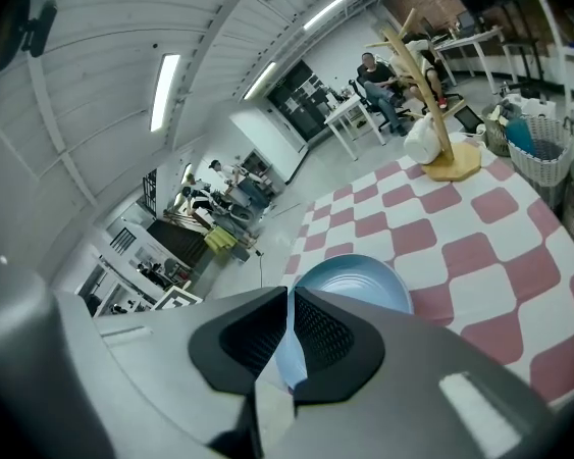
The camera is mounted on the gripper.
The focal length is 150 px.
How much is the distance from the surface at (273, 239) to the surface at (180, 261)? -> I get 11.5 feet.
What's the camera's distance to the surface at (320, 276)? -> Roughly 1.1 feet.
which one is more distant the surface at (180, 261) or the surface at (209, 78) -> My answer is the surface at (180, 261).
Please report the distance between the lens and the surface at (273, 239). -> It's 7.9 feet away.
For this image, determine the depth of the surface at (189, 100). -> I'd say 6.6 feet.
